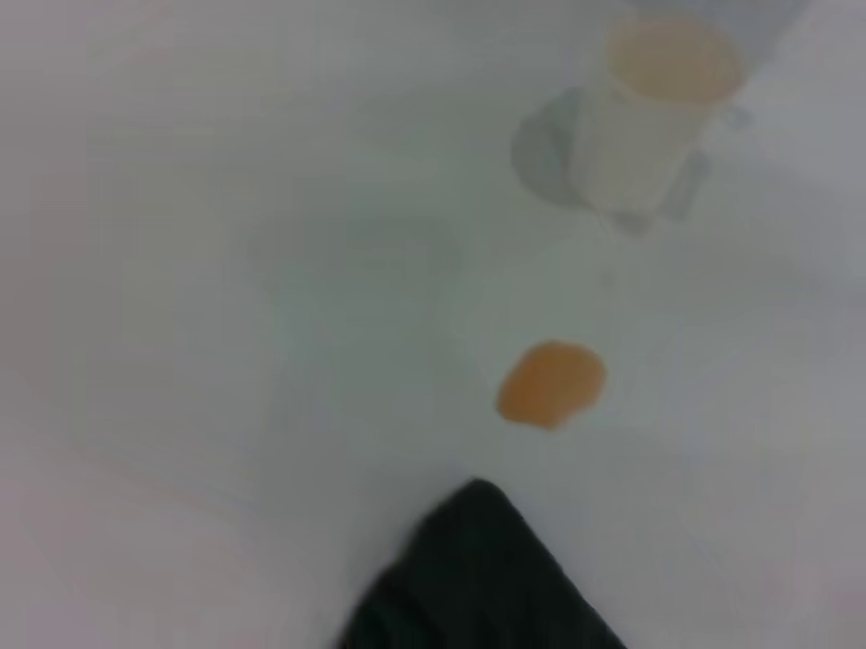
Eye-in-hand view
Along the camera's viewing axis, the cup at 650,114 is 14.3 inches out.
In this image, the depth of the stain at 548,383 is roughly 14.4 inches.
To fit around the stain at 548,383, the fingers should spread 1.7 inches.
